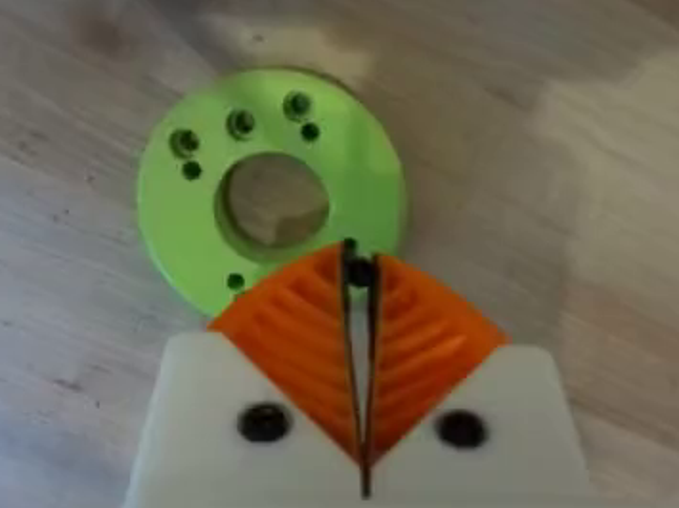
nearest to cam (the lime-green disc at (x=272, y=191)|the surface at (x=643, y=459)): the lime-green disc at (x=272, y=191)
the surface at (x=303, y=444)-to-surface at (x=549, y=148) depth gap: 9.9 cm
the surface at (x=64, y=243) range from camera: 25.1 cm
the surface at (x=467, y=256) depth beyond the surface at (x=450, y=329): 7.8 cm
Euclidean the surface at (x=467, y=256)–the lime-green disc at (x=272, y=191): 7.5 cm
